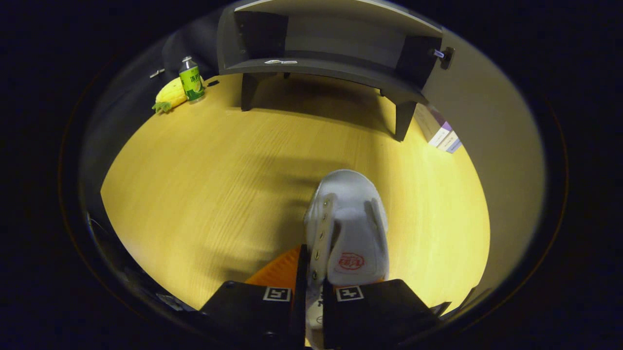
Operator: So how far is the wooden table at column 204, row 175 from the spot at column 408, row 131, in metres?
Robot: 0.425 m
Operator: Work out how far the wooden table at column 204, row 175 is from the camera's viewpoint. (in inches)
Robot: 8.2 in
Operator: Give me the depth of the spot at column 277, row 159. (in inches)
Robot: 9.1 in
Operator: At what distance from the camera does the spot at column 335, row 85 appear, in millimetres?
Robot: 409 mm
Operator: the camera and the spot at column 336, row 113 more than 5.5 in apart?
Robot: yep
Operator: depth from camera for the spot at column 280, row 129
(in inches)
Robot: 10.6 in
